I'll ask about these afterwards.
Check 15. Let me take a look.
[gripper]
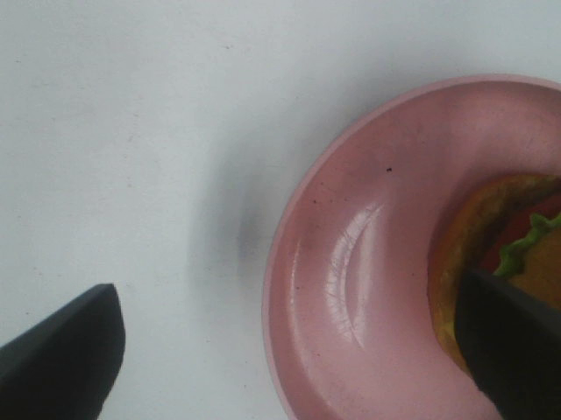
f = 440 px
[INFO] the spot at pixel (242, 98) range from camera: 21 cm
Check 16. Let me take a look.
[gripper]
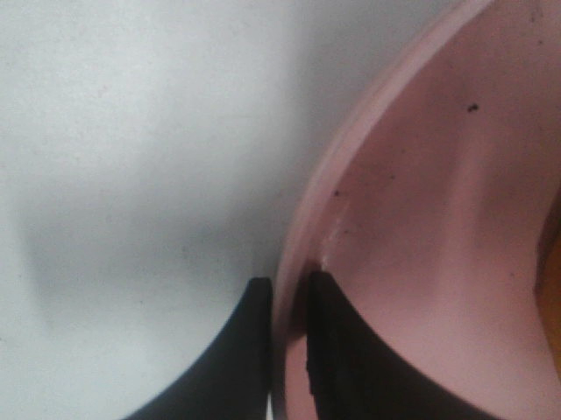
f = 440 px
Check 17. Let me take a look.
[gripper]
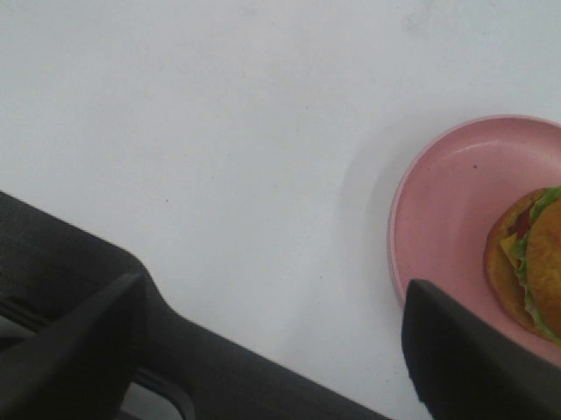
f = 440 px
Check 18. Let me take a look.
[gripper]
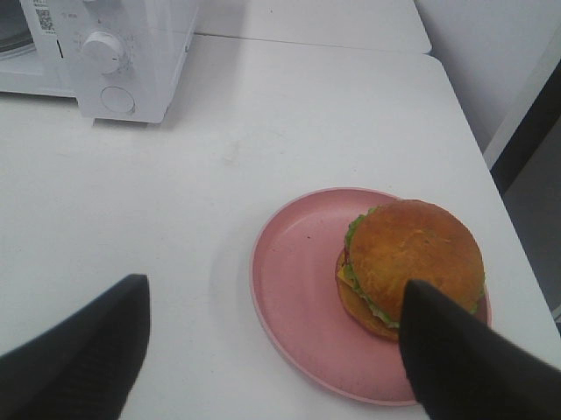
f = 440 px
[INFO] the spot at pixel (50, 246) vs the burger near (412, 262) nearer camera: The burger near (412, 262)
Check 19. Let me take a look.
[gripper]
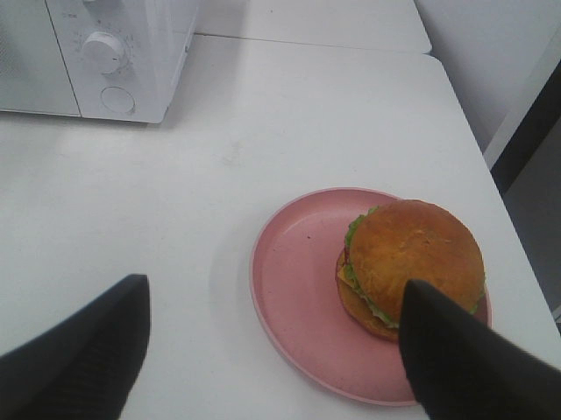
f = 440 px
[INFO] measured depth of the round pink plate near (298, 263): 40 cm
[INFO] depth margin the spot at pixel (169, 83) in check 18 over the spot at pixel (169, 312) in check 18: 16 cm
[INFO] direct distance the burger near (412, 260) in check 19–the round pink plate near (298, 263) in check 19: 12 cm
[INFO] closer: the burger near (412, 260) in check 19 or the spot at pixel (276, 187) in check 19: The burger near (412, 260) in check 19
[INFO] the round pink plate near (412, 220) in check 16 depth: 12 cm
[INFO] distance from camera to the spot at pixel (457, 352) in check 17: 10 cm
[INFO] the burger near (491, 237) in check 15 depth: 20 cm
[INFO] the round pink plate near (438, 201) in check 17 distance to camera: 33 cm
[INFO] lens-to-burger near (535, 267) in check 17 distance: 26 cm
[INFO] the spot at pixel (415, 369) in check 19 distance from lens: 11 cm
